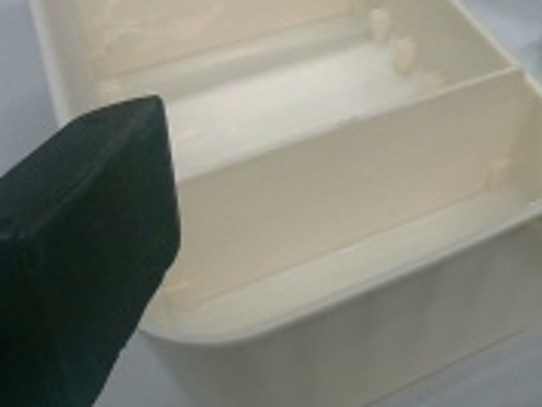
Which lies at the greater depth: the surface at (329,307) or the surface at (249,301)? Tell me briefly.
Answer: My answer is the surface at (249,301).
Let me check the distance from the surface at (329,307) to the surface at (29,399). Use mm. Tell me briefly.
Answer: Straight line: 64 mm.
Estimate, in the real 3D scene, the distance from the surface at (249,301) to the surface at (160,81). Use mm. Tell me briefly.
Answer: Around 120 mm.
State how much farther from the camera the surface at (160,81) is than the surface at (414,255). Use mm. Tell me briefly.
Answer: Something like 67 mm.
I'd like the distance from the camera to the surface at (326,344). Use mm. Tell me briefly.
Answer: 144 mm, roughly.
